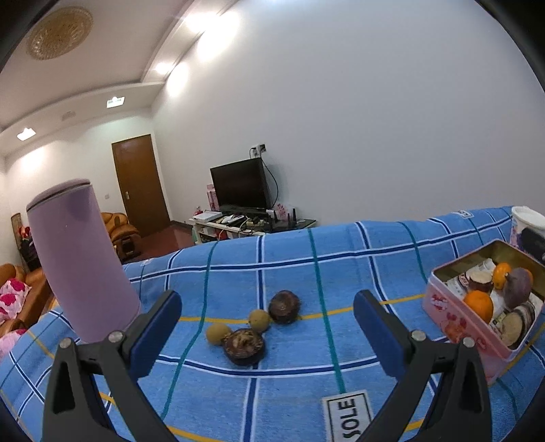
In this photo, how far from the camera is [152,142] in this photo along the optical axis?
143.19 inches

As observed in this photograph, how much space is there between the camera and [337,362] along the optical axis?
0.532 feet

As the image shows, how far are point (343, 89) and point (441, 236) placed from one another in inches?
48.18

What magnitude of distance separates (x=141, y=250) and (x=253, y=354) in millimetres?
3439

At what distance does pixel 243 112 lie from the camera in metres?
1.71

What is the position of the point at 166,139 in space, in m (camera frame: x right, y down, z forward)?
(-1.801, -1.677, 3.197)

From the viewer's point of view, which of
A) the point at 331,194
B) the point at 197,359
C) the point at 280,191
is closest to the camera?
the point at 197,359

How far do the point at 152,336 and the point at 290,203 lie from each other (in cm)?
168.9

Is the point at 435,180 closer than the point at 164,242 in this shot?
Yes

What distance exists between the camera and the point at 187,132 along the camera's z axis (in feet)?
8.42

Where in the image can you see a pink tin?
(456, 318)

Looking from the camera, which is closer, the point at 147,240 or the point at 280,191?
the point at 280,191

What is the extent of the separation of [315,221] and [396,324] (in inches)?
61.53

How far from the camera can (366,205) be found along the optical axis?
49.24 inches

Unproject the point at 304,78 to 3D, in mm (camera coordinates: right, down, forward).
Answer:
(270, -1103, 1170)

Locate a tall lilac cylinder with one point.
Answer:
(80, 258)

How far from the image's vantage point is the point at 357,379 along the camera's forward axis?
5.34 inches

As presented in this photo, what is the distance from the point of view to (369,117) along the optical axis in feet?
3.29

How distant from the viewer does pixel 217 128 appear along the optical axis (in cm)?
206.7
